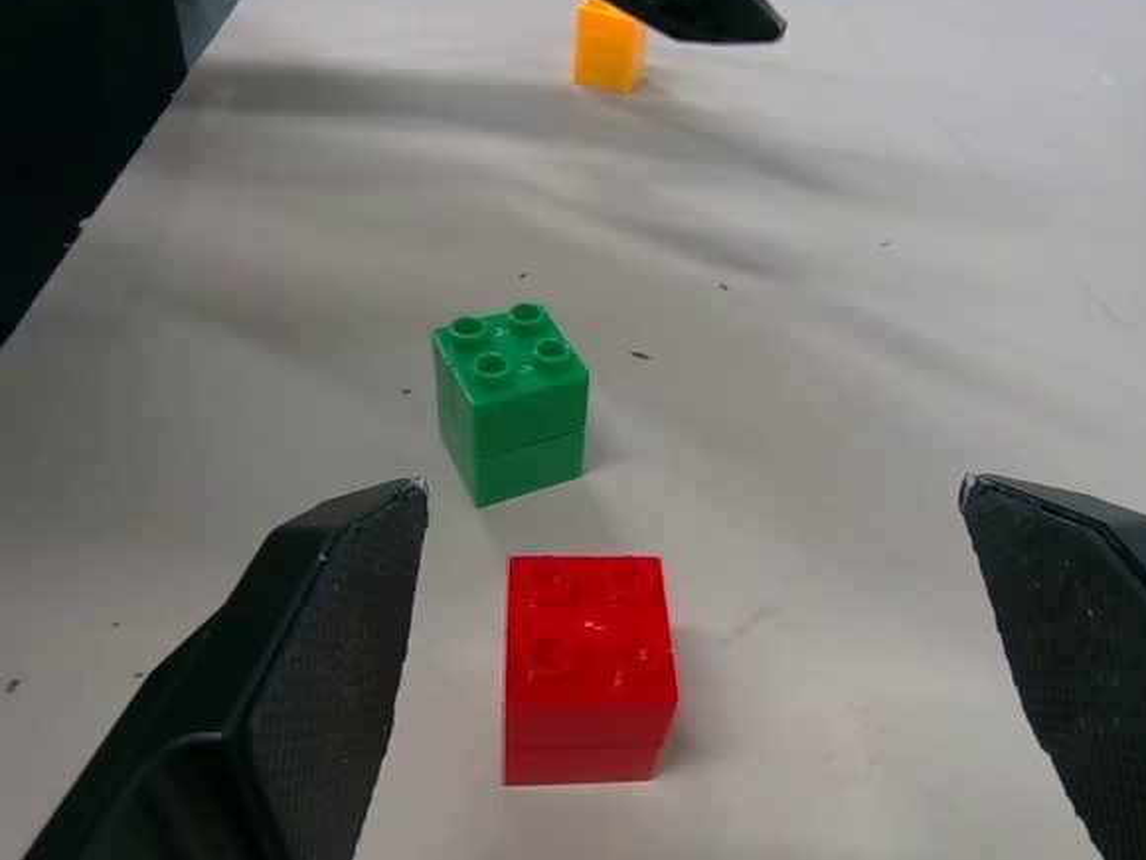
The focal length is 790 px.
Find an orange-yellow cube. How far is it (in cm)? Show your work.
Position in the image: (613, 40)
Edge pixels: (576, 39), (644, 49)
Apparent size = √((644 − 576)² + (49 − 39)²) = 69 px
True size ≈ 3.3 cm
Distance = focal length × true size ÷ apparent size = 790 × 3.3 ÷ 69 = 37.8 cm
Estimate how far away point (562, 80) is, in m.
0.39
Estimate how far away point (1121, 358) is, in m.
0.28
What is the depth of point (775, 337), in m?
0.26
